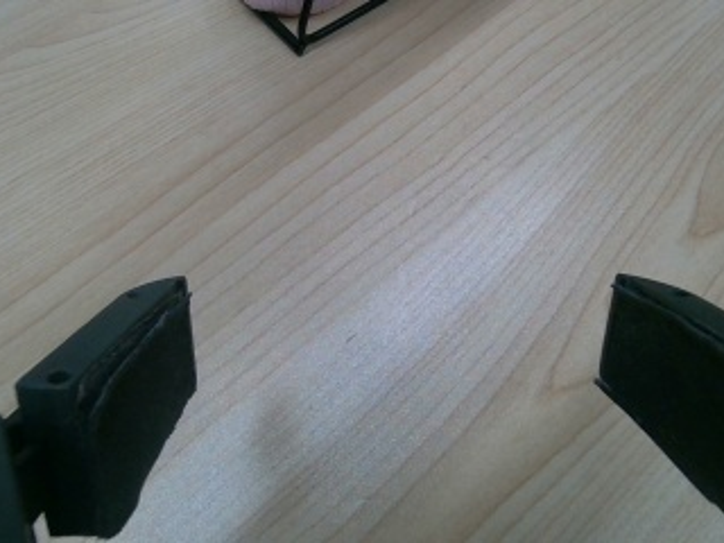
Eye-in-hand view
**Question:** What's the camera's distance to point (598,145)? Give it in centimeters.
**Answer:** approx. 17.4 centimeters

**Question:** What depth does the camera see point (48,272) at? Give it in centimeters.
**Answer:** approx. 15.9 centimeters

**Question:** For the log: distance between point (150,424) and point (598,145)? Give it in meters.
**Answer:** approx. 0.166 meters

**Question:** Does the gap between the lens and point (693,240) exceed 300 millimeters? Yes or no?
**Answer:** no

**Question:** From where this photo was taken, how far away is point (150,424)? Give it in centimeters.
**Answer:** approx. 7.9 centimeters

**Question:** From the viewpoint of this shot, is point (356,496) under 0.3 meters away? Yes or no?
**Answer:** yes

